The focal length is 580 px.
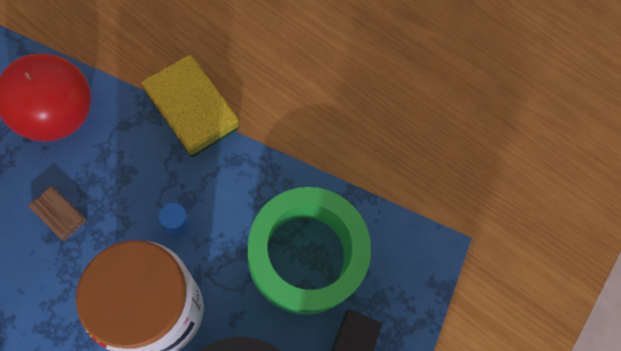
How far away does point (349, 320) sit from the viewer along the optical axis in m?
0.523

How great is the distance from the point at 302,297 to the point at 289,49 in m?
0.275

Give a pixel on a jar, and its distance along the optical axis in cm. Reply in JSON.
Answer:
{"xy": [139, 299], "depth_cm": 39.6}

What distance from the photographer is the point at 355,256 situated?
1.699 feet

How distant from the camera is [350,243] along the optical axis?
20.78 inches

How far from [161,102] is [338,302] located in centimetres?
25.7

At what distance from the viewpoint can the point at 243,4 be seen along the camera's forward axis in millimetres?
642

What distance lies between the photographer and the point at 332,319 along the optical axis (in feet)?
1.792

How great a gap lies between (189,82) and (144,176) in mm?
104

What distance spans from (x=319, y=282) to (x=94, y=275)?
0.224 m

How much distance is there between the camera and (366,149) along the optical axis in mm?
603

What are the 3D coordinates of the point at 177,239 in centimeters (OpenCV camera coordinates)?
(-12.7, 6.0, 55.4)

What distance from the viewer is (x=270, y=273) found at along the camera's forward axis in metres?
0.506

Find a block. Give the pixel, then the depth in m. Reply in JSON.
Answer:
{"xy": [354, 346], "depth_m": 0.517}

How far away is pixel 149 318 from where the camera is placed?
0.393m

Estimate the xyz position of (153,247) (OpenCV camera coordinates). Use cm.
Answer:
(-11.0, 5.0, 40.8)
